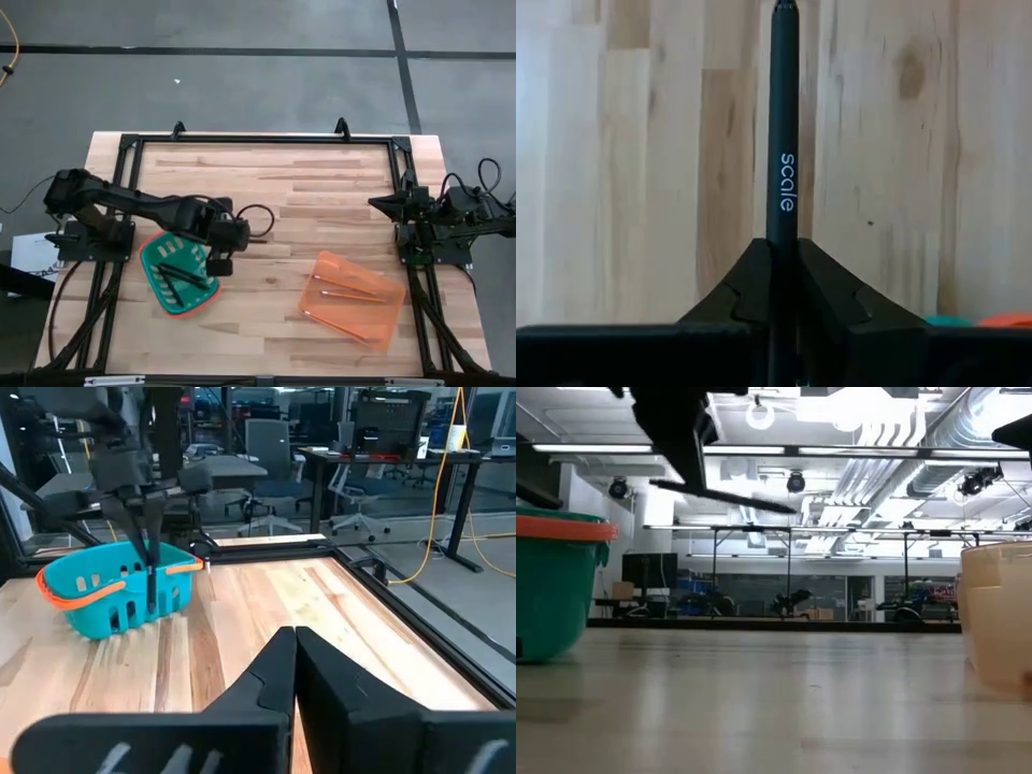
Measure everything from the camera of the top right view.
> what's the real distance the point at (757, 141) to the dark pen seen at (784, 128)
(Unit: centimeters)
15.8
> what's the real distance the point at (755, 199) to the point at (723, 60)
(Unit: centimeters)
10.7
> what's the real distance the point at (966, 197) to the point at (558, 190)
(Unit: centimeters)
31.1
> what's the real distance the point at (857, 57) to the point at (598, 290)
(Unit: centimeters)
26.8
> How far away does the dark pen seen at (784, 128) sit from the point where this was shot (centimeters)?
10.2
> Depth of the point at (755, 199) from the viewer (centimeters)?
25.9
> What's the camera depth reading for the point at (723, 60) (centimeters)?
26.0
